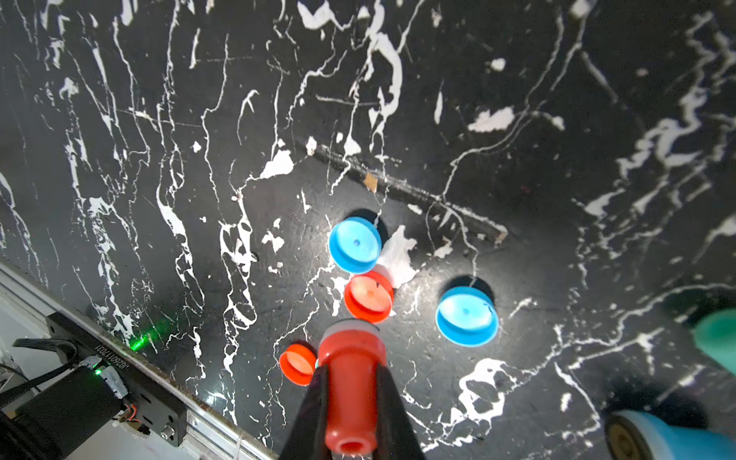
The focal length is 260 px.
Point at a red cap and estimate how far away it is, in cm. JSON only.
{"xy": [369, 291], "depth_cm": 13.8}
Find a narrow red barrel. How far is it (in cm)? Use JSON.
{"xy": [351, 345], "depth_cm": 9.1}
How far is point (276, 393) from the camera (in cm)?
20.2
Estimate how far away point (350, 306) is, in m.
0.140
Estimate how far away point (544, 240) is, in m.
0.103
